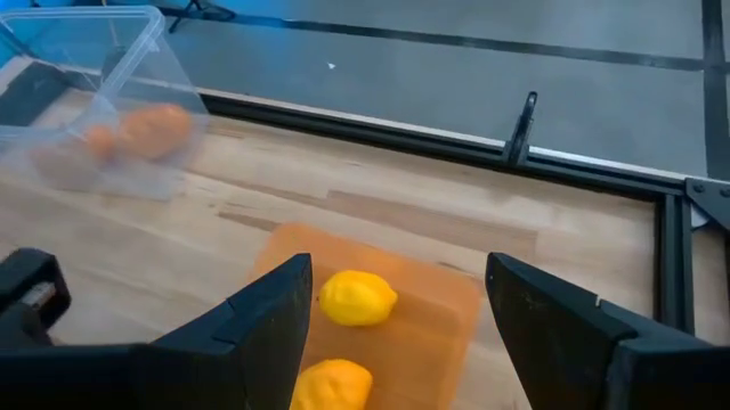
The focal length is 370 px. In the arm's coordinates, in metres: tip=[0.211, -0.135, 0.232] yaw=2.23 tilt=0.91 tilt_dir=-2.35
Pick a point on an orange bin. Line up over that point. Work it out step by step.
Orange bin: at (408, 349)
Going straight down, the gripper lands at: (435, 372)
Gap right in the picture ≈ -0.021 m
Gap up in the picture ≈ 0.020 m
Picture right, in the arm's axes = (cos(yaw), sin(yaw)) = (cos(2.23), sin(2.23)) = (-0.612, 0.790)
Picture up, in the arm's axes = (-sin(yaw), cos(yaw)) = (-0.790, -0.612)
Move = gap right × picture right + gap up × picture up = -0.021 × (-0.612, 0.790) + 0.020 × (-0.790, -0.612) = (-0.003, -0.029) m
Goal = tip + move = (0.211, -0.135) + (-0.003, -0.029) = (0.208, -0.164) m
Distance to move = √((-0.003)² + (-0.029)²) = 0.029 m
Lined up to begin with (within 0.02 m)? 0.029 ≥ 0.02, so no
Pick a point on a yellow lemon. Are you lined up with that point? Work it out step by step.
Yellow lemon: at (358, 297)
Going straight down, the gripper lands at: (435, 372)
Gap right in the picture ≈ -0.058 m
Gap up in the picture ≈ 0.054 m
Picture right, in the arm's axes = (cos(yaw), sin(yaw)) = (cos(2.23), sin(2.23)) = (-0.612, 0.790)
Picture up, in the arm's axes = (-sin(yaw), cos(yaw)) = (-0.790, -0.612)
Move = gap right × picture right + gap up × picture up = -0.058 × (-0.612, 0.790) + 0.054 × (-0.790, -0.612) = (-0.007, -0.079) m
Goal = tip + move = (0.211, -0.135) + (-0.007, -0.079) = (0.204, -0.214) m
Distance to move = √((-0.007)² + (-0.079)²) = 0.079 m
Lined up (within 0.02 m)? 0.079 ≥ 0.02, so no
